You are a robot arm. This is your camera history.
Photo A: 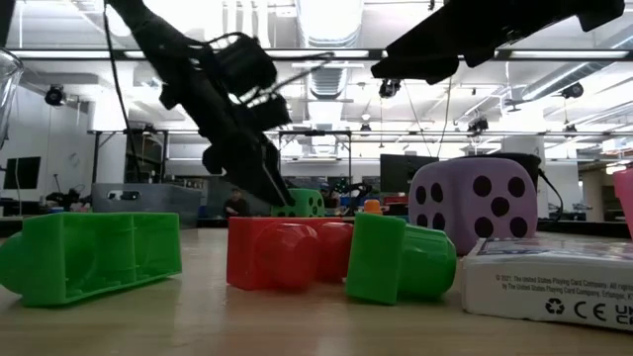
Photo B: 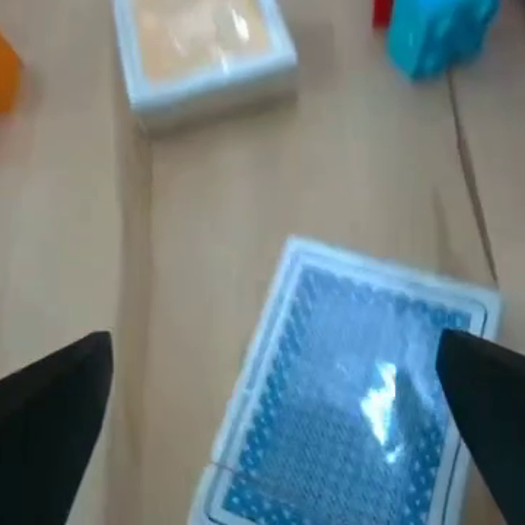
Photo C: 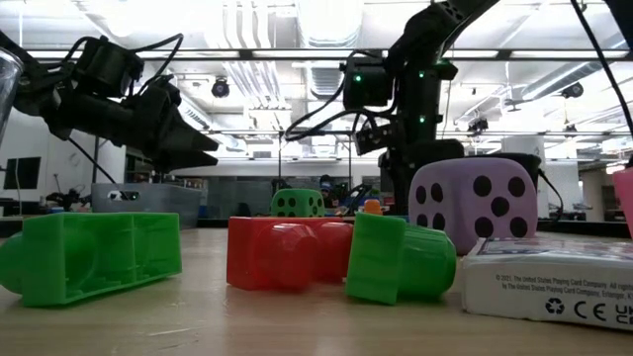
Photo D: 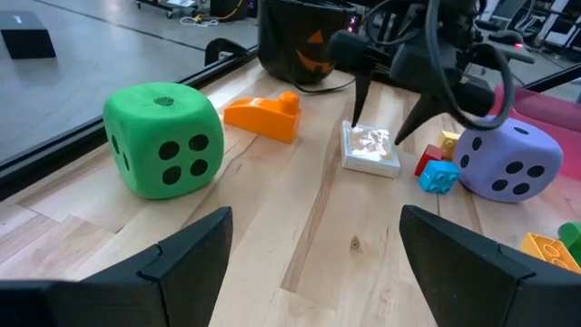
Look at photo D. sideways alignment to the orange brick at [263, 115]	Left 5 cm.
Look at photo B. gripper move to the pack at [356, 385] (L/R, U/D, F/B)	Right 3 cm, then down 3 cm, then forward 3 cm.
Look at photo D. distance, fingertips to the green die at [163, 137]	16 cm.
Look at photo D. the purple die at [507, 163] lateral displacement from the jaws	Right 22 cm.
